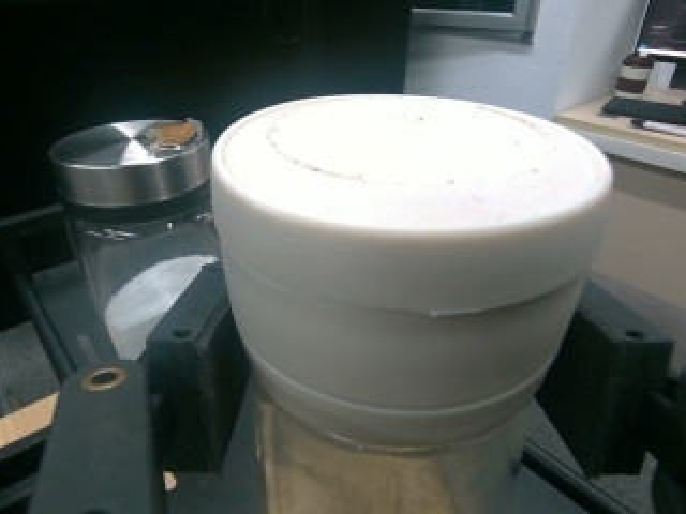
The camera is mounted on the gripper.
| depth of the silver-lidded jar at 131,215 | 7.8 inches |
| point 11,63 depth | 39.3 inches |
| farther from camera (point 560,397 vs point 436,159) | point 560,397 |
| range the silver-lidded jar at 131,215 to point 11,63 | 43.0 inches |
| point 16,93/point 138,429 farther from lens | point 16,93 |
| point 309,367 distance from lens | 2.5 inches |
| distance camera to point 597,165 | 2.5 inches |
